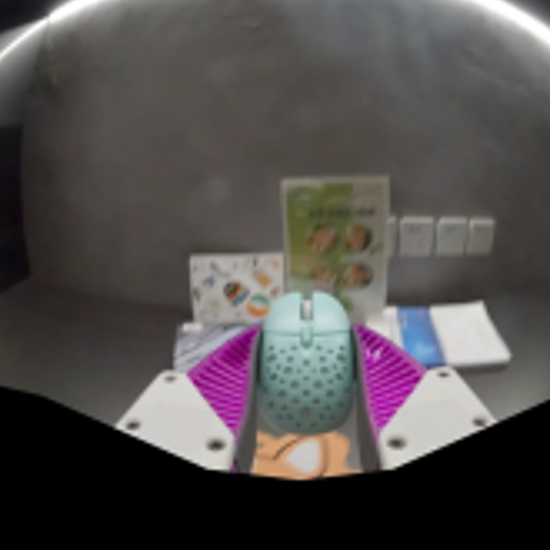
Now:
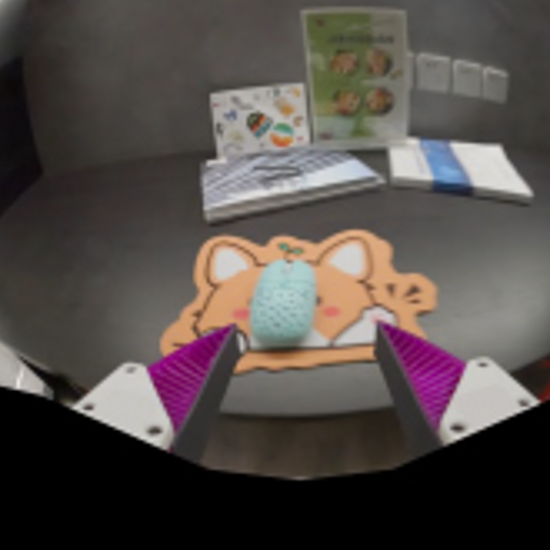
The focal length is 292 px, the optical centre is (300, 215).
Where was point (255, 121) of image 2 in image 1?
[231, 290]
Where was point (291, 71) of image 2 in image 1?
[271, 240]
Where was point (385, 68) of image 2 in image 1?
[364, 242]
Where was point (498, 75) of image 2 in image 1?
[485, 224]
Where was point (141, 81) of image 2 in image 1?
[126, 225]
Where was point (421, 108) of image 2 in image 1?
[401, 274]
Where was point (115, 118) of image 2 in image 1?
[99, 253]
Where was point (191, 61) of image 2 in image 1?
[174, 217]
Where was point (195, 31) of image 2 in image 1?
[179, 185]
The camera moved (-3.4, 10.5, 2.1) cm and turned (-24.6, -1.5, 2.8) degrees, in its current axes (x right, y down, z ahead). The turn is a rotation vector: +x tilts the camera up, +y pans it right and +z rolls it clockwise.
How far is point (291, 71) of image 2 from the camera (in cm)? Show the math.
Same point in image 1: (271, 240)
Lens distortion: too large to triangulate
Depth: about 60.2 cm
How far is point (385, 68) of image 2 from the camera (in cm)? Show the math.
Same point in image 1: (364, 242)
Lens distortion: too large to triangulate
Depth: about 52.7 cm
